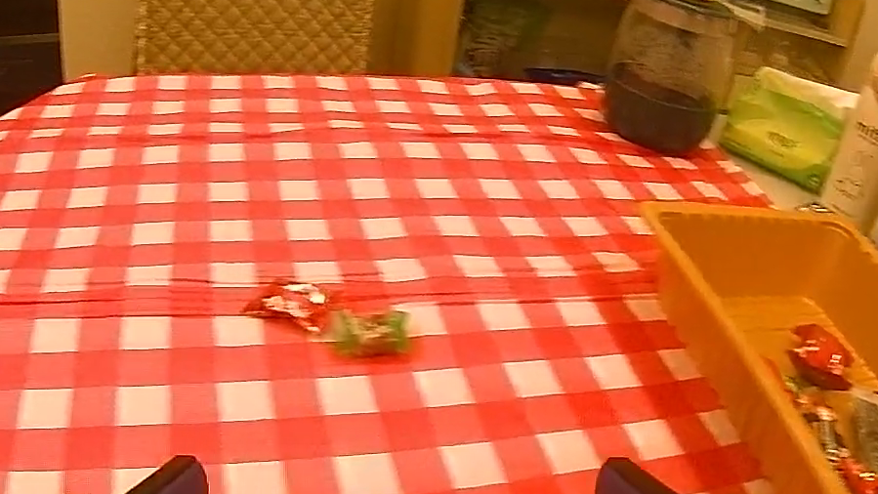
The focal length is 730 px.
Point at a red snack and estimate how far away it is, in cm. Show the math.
Pixel: (283, 301)
Edge pixels: (259, 294), (329, 313)
Apparent size = √((329 - 259)² + (313 - 294)²) = 73 px
Actual size ≈ 4.5 cm
Depth = focal length · actual size / apparent size = 730 · 4.5 / 73 = 45.0 cm
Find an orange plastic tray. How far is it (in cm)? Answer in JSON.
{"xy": [744, 278], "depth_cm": 51.1}
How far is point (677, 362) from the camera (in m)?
0.45
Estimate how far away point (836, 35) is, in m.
1.33
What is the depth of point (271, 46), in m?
1.27
